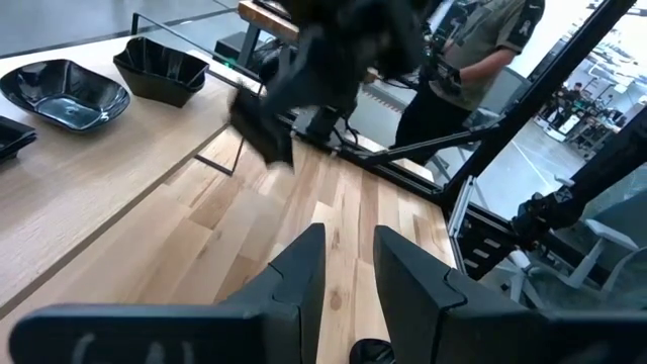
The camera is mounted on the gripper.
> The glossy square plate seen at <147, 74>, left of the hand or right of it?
Left.
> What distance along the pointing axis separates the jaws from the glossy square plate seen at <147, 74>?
10.4 in.
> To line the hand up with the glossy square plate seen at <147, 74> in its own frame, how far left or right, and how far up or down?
7.9 in to the left, 1.9 in up.
